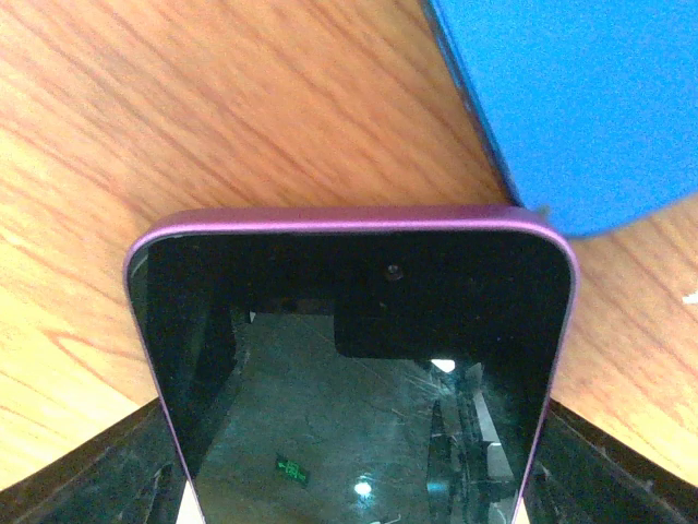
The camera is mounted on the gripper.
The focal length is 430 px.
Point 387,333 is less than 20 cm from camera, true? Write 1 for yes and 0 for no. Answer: 1
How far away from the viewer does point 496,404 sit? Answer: approx. 7.6 cm
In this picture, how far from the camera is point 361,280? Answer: approx. 6.6 cm
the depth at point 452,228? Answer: approx. 6.1 cm
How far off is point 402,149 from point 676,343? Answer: approx. 6.3 cm
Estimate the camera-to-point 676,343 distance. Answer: approx. 7.8 cm
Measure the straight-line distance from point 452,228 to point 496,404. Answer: approx. 3.6 cm
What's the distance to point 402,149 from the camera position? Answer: approx. 6.4 cm
